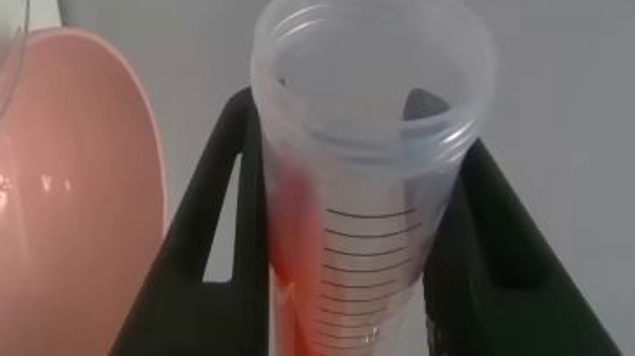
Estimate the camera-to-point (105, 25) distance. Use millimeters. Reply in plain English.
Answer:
It's 297 mm away.
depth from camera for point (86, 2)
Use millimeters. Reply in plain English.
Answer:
It's 292 mm away.
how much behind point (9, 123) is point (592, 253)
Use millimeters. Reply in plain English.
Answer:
Something like 100 mm.
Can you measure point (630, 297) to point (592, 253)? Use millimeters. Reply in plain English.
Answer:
They're about 37 mm apart.
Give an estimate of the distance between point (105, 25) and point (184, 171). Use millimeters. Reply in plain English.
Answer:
Somewhere around 93 mm.
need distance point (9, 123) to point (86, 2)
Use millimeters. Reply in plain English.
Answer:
Just about 102 mm.
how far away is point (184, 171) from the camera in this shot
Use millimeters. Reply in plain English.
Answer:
Roughly 330 mm from the viewpoint.
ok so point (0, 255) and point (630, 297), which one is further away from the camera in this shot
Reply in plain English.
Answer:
That would be point (630, 297).
